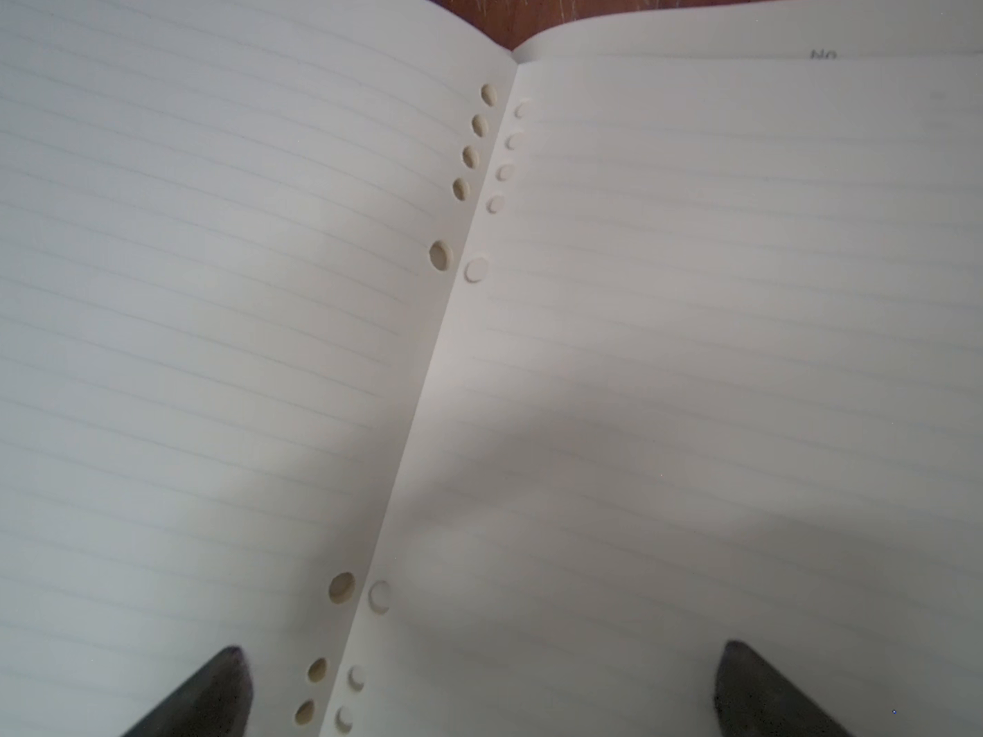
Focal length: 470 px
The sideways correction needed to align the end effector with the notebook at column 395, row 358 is 1 in to the left.
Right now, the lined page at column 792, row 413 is 3 in from the gripper tips.
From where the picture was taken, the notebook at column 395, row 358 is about 5 in away.
